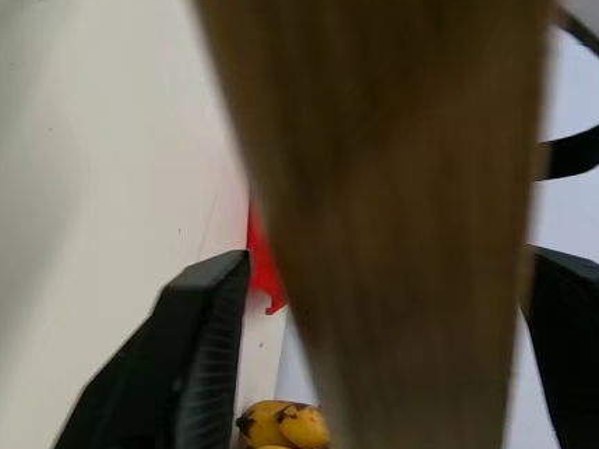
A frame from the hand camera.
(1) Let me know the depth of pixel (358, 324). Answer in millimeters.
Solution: 78 mm
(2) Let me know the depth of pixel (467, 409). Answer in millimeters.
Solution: 86 mm
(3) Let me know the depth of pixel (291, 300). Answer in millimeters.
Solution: 77 mm
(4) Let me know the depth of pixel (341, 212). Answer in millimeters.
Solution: 70 mm
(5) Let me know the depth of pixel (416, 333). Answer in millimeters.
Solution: 78 mm
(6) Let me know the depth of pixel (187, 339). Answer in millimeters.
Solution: 72 mm
